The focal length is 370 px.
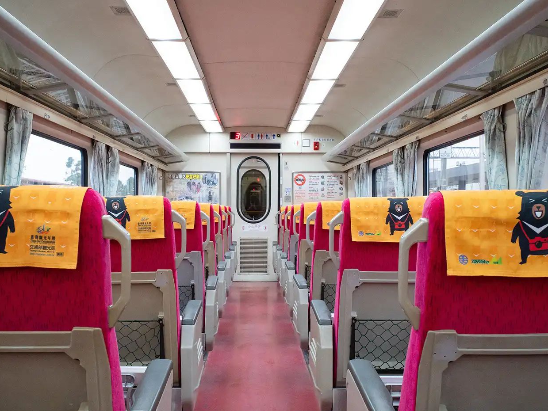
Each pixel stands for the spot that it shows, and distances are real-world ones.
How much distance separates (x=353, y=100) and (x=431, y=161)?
179 centimetres

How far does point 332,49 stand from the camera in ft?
14.4

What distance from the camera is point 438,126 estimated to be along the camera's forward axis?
5.00m

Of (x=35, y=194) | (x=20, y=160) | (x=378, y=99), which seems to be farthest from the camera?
(x=378, y=99)

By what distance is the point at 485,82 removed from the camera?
12.2 feet

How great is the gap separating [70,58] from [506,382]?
4.69 m

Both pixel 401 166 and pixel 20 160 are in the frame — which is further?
pixel 401 166

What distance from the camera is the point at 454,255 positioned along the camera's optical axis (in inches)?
38.4

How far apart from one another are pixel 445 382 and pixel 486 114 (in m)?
3.73

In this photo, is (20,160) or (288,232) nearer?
(20,160)

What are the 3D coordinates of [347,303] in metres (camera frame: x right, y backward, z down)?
(0.40, -2.05, 0.54)

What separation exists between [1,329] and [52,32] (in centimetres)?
352

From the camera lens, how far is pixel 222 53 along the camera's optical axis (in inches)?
189

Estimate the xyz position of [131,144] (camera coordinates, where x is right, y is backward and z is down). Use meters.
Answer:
(-2.59, -6.69, -1.11)

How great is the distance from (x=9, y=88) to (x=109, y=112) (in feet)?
3.17

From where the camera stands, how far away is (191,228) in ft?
9.46

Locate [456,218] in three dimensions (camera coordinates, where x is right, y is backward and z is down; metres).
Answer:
(0.47, -0.98, 0.03)

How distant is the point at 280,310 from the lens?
5488mm

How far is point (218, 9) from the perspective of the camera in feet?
12.1

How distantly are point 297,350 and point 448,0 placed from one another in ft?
11.5

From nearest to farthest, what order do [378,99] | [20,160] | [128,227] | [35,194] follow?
[35,194] < [128,227] < [20,160] < [378,99]

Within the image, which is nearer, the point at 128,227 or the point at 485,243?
the point at 485,243

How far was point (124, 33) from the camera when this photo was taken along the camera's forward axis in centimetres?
396
